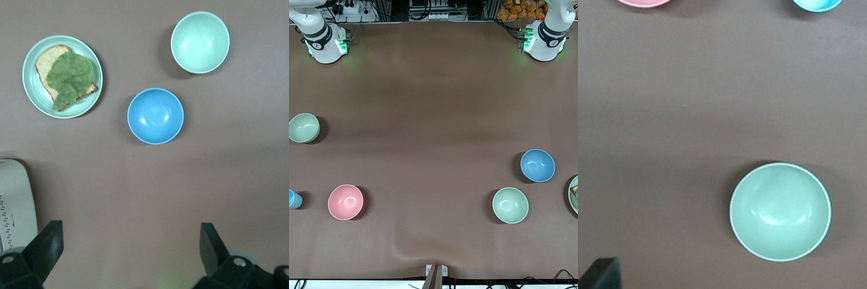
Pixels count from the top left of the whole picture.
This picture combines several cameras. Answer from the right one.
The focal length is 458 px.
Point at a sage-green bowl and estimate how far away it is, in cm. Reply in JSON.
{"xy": [779, 213], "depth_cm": 65.3}
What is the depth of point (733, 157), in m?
0.655
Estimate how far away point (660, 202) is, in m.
0.661
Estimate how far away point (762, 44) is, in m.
0.642
